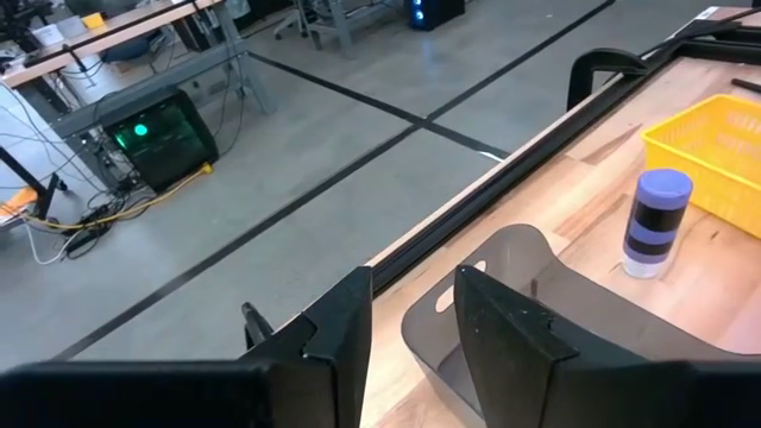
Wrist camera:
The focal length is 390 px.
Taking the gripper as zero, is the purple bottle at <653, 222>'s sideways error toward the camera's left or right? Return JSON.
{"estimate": "right"}
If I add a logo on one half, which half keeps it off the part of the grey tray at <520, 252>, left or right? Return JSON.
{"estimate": "left"}
